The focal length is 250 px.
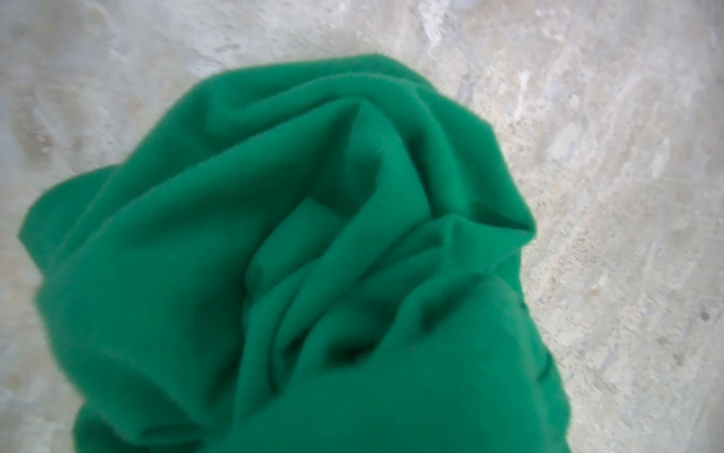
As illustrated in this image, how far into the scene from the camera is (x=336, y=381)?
0.071 m

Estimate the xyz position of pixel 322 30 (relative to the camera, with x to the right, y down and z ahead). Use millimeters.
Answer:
(-16, -84, 114)

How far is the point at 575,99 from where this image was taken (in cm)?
12.7

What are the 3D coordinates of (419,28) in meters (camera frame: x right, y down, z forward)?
(0.029, -0.088, 0.118)

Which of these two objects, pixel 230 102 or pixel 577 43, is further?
pixel 577 43

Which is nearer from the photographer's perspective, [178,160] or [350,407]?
[350,407]

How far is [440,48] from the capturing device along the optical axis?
12.0cm

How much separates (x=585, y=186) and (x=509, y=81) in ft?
0.204

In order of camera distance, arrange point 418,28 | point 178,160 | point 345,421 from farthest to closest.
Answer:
point 418,28 → point 178,160 → point 345,421

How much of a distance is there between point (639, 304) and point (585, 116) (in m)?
0.094

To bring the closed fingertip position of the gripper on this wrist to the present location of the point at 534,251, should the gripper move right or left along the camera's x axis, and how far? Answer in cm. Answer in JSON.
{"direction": "right", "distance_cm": 8.8}

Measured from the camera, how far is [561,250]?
0.412ft

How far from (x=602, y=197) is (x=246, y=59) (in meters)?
0.181

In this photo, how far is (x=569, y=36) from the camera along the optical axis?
0.417 ft

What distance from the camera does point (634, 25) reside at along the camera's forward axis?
131 millimetres

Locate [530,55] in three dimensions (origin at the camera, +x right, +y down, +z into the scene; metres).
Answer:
(0.085, -0.080, 0.125)

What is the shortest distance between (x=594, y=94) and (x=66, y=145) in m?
0.241

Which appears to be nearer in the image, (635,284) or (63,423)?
(63,423)

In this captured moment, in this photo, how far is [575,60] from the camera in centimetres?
12.7

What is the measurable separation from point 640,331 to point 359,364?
15.6 centimetres

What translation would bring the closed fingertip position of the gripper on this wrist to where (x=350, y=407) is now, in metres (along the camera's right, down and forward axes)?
(-0.001, -0.006, -0.025)

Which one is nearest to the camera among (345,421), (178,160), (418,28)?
(345,421)

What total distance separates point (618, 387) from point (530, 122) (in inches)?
5.22

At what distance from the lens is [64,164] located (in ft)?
0.333

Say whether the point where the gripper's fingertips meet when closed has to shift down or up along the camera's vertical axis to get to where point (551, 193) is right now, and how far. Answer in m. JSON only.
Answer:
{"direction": "up", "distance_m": 0.068}

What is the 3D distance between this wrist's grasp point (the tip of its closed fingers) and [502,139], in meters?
0.120

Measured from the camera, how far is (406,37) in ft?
0.386
